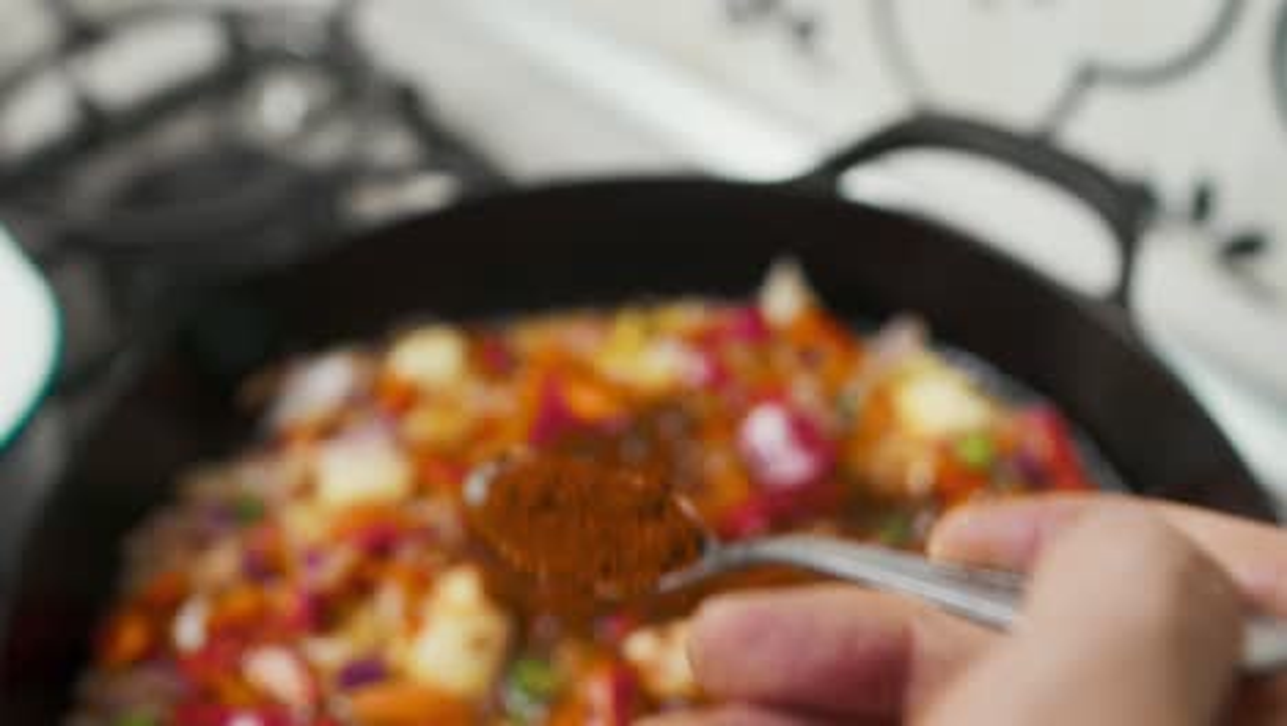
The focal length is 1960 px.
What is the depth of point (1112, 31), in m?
0.587
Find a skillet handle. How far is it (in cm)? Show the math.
Pixel: (1018, 155)
Edge pixels: (834, 152), (1153, 213)
Span in pixels = sqrt((1153 - 834)^2 + (213 - 152)^2) = 325 px
Physical span: about 9.5 cm
Distance from the camera = focal length * physical span / span in pixels = 1960 * 9.5 / 325 = 57.3 cm
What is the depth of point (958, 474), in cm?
61.4
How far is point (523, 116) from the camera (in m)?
0.795
